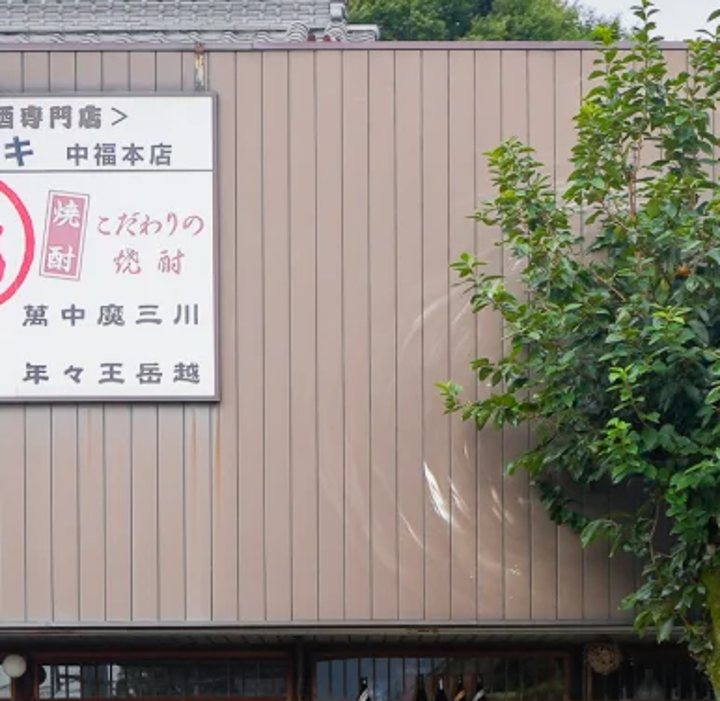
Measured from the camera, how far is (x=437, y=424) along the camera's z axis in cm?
1277

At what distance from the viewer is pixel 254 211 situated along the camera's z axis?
1299 cm

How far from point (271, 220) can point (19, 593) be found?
10.6 feet

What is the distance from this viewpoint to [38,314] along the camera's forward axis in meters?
12.8

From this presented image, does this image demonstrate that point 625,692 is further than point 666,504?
Yes

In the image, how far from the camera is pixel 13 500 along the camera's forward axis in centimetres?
1272

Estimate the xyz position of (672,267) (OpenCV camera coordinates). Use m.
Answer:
(1.94, -0.52, 10.98)

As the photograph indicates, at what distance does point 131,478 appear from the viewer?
12727 millimetres

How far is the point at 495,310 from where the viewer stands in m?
12.8

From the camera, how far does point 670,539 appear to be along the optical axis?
40.9 feet

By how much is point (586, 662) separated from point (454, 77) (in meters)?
4.68

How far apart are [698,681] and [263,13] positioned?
10413 mm

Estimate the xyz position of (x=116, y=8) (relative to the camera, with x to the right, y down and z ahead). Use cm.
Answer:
(-289, -406, 2144)

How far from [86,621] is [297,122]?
393 centimetres

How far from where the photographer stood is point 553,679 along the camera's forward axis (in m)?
14.0

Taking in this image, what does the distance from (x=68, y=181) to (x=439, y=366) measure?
3.00 m

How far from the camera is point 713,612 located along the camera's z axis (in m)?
11.4

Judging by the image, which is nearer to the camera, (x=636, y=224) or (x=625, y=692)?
(x=636, y=224)

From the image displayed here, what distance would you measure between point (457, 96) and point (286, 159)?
1.35m

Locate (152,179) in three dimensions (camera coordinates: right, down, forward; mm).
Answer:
(-1505, -1232, 12970)
